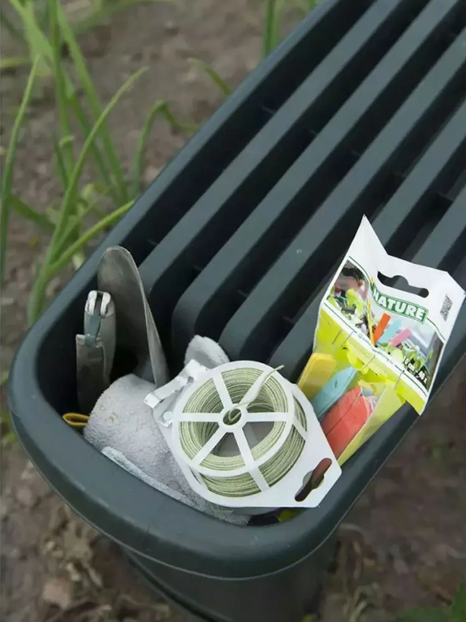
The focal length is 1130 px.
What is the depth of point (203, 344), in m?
0.80
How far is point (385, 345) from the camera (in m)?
0.72
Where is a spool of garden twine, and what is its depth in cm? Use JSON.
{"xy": [235, 417], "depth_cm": 73.6}
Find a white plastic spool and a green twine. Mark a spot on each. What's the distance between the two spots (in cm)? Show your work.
White plastic spool: pixel (246, 418), depth: about 72.6 cm
Green twine: pixel (259, 405), depth: about 74.6 cm
Gap in the image plane: about 1.1 cm
Depth gap = 74.6 - 72.6 = 2.0 cm
Total distance = sqrt(gap in the image plane^2 + depth gap^2) = sqrt(1.1^2 + 2.0^2) = 2.3 cm
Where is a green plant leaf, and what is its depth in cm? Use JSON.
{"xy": [67, 213], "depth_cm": 99.6}
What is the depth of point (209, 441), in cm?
73.1
